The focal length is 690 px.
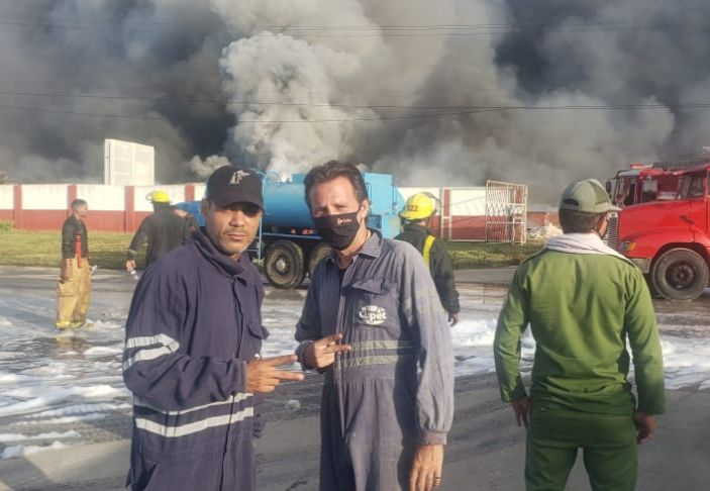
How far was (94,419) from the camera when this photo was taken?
16.6ft

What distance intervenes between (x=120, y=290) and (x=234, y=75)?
33.5m

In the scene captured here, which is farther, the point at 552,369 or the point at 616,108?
the point at 616,108

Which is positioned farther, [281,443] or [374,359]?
[281,443]

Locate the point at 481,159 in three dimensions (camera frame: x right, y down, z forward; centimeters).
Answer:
(821, -562, 4500)

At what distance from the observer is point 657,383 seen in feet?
8.56

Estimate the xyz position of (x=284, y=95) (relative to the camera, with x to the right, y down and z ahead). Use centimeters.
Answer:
(-454, -964, 4447)

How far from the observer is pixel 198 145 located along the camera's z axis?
176 feet

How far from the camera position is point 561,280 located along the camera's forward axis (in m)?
2.68

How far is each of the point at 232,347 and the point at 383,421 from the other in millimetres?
541

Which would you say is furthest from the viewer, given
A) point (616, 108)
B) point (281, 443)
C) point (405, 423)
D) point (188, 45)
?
point (188, 45)

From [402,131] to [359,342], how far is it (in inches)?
1830

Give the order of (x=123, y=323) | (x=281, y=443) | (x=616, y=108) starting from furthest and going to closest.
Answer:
(x=616, y=108), (x=123, y=323), (x=281, y=443)

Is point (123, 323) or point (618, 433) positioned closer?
point (618, 433)

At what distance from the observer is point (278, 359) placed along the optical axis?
2.15m

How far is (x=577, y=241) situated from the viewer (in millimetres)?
2709

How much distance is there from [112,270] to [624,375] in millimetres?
16974

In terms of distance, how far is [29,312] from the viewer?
1051cm

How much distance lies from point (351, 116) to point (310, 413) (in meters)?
43.0

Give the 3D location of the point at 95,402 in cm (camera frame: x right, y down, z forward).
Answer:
(-205, 124, 546)

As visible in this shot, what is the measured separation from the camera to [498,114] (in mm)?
45219

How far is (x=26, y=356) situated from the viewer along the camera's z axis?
24.0 ft

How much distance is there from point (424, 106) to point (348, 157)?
6.29 m
